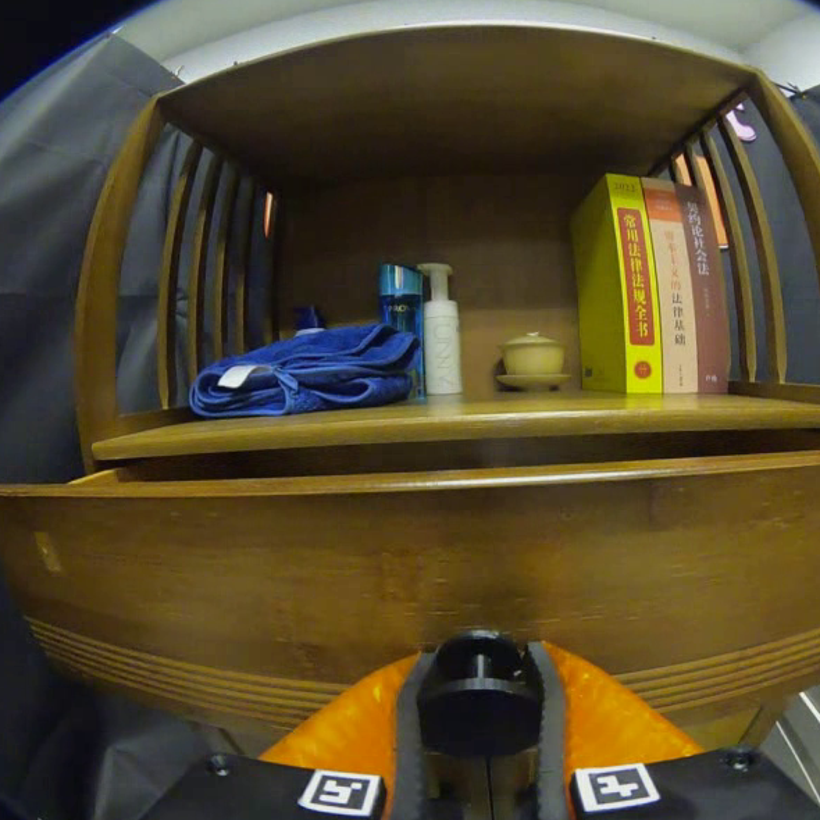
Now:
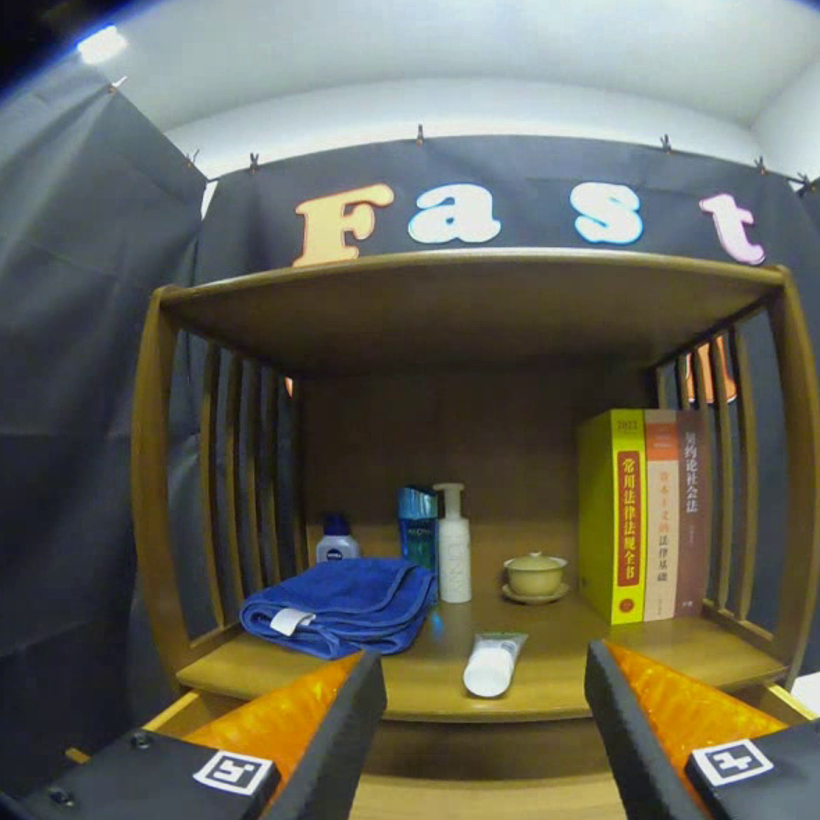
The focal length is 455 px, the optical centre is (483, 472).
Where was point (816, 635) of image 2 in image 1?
out of view
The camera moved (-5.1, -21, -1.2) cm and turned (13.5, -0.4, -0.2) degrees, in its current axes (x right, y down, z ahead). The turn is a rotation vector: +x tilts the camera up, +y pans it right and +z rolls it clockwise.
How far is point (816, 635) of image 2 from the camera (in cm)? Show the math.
Match in image 1: out of view, so can't triangulate
Estimated depth ≈ 97.1 cm
